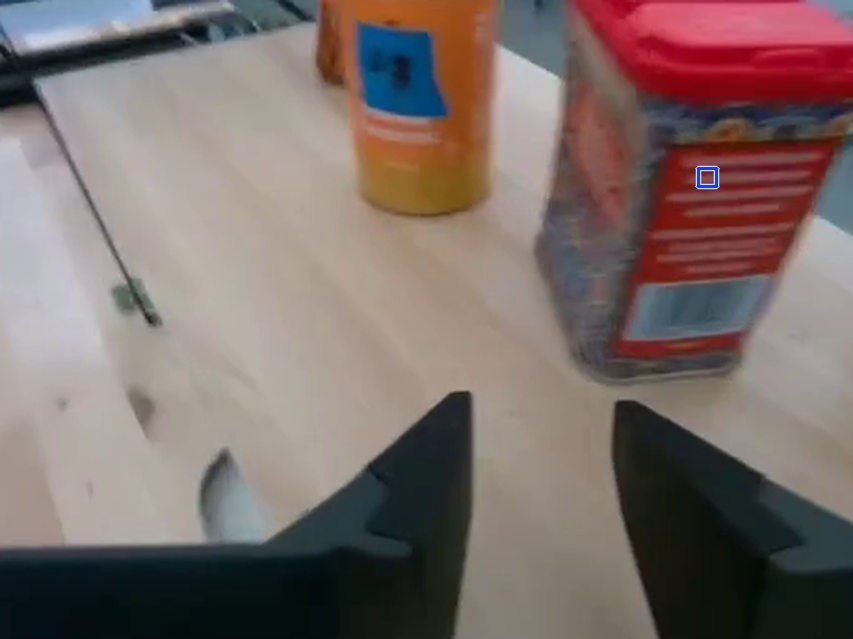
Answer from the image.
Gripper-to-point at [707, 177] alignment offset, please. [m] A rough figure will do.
right by 0.03 m and up by 0.04 m

